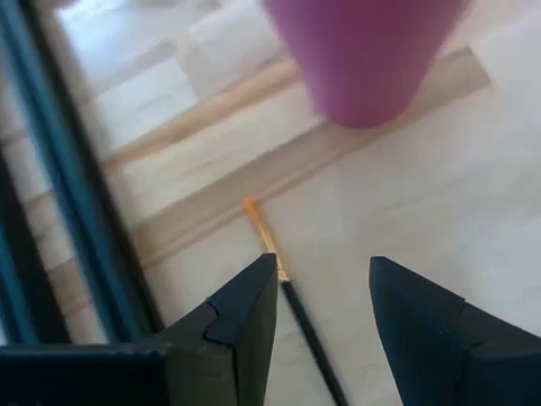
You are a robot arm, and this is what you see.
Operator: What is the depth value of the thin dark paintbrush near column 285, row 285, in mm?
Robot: 179 mm, roughly.
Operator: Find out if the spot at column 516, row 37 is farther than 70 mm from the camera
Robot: Yes.
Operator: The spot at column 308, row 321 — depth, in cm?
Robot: About 17.6 cm from the camera.
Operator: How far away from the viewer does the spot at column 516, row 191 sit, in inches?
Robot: 6.4 in, roughly.
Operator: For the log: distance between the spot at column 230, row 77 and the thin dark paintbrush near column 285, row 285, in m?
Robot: ~0.114 m
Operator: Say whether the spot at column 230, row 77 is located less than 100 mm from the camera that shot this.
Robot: No.
